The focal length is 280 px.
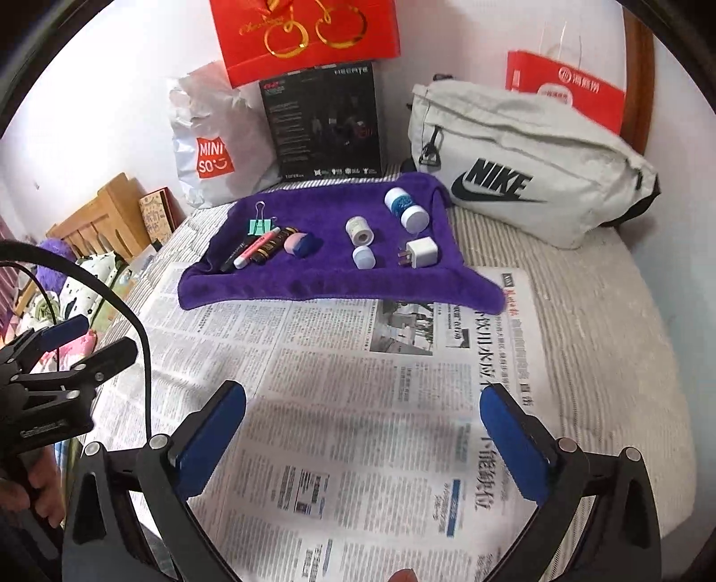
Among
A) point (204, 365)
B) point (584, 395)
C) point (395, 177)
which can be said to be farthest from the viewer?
point (395, 177)

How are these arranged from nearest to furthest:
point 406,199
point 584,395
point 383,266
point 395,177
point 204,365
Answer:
point 584,395, point 204,365, point 383,266, point 406,199, point 395,177

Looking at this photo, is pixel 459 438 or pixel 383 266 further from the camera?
pixel 383 266

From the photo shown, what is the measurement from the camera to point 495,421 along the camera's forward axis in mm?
91

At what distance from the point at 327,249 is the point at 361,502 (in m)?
0.29

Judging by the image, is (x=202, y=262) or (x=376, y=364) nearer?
(x=376, y=364)

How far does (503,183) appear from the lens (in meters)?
0.32

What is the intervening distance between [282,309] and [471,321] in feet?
0.68

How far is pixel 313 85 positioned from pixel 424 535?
0.60m

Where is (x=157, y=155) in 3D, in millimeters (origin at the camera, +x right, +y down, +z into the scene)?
(-638, -460, 580)

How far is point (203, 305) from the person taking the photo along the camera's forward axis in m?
0.33

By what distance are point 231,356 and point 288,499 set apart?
0.16 metres

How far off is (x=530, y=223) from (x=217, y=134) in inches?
20.55

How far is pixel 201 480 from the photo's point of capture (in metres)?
0.06

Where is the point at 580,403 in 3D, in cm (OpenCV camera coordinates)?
(20.7, 9.4, 19.0)

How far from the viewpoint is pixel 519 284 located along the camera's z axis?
27.8cm

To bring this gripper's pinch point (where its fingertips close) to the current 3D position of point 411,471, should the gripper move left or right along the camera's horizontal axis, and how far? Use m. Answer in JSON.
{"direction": "right", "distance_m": 0.036}

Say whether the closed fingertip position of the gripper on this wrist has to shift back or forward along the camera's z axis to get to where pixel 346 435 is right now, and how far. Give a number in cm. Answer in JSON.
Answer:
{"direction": "forward", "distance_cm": 7.8}

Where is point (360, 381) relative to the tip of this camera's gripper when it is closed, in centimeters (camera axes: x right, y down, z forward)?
(-0.5, 3.3, 11.1)

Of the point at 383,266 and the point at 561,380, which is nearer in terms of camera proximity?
the point at 561,380

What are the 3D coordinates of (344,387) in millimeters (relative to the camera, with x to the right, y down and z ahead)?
(-17, 74, 237)

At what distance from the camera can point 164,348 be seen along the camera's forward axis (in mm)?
283

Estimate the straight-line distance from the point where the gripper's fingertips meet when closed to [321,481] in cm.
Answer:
12.2

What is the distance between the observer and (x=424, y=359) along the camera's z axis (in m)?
0.25

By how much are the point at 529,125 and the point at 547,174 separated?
77mm

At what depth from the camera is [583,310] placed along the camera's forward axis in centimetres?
25.6

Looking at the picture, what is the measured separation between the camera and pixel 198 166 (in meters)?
0.42
